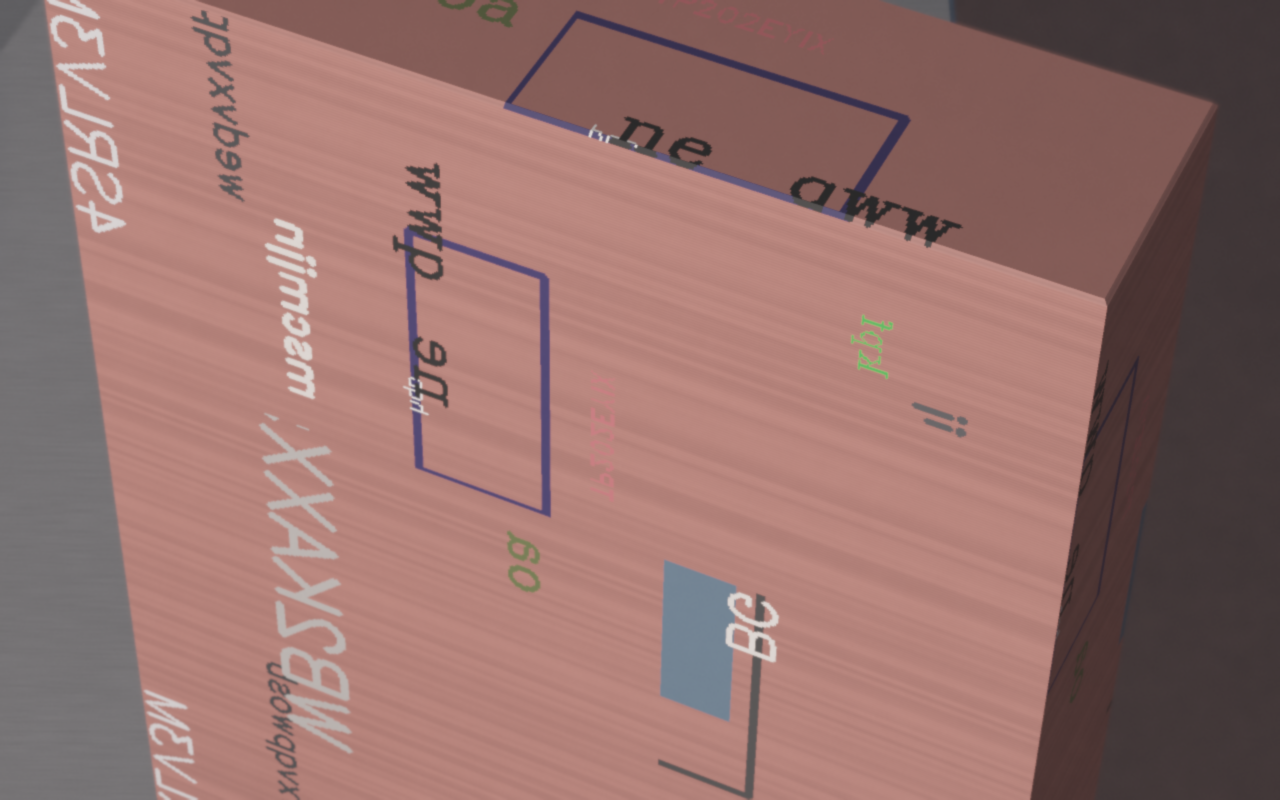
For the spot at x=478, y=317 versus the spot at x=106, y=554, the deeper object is the spot at x=106, y=554.
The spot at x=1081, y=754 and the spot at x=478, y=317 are 15.5 centimeters apart.
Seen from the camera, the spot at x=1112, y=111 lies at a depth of 56.7 centimeters.
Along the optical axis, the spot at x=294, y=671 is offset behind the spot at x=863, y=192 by 15.3 centimeters.
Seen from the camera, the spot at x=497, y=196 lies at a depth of 58.2 centimeters.
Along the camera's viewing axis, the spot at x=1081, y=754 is 66.7 centimeters out.
